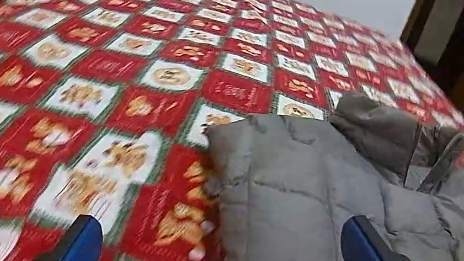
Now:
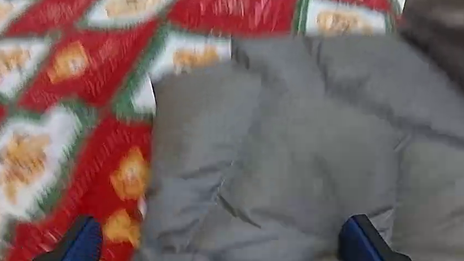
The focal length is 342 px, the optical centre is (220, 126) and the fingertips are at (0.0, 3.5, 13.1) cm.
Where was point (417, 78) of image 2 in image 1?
[340, 144]
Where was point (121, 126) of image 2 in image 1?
[184, 148]
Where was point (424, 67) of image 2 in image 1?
[344, 139]
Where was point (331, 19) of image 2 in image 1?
[291, 109]
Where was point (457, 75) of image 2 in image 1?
[361, 146]
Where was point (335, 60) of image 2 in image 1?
[298, 129]
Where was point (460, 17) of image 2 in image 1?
[366, 115]
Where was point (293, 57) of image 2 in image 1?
[275, 124]
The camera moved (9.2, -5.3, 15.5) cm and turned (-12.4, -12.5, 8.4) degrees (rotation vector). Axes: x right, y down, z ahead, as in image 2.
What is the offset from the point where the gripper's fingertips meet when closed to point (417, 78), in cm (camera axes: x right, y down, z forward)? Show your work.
Match in image 1: (340, 144)
Lens distortion: too large to triangulate
Depth ≈ 18.0 cm
Right of the camera ≈ 11.9 cm
Down from the camera ≈ -2.9 cm
Offset = (right, down, depth) - fingertips = (11.9, -2.9, 18.0) - (0.0, 3.5, 13.1) = (11.9, -6.4, 4.9) cm
Between the fingers? no
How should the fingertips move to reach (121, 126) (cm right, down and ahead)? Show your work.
Match in image 1: (184, 148)
Lens distortion: small
With the camera's turn undone = (184, 148) rotated by (12.4, 12.5, -8.4) degrees = (257, 73)
Shift in x = 257 - 121 = 136 px
Pixels from centre = 257 - 220 = 37 px
Depth = (focal length × move right - pixels from centre × move ahead) / shift = (342 × 9.2 - 37 × 15.5) / 136 = (3146.4 - 573.5) / 136 = 2572.9 / 136 = 18.9 cm
Right of the camera ≈ -5.7 cm
Down from the camera ≈ 0.0 cm
Offset = (right, down, depth) - fingertips = (-5.7, 0.0, 18.9) - (0.0, 3.5, 13.1) = (-5.7, -3.5, 5.8) cm
Between the fingers? no
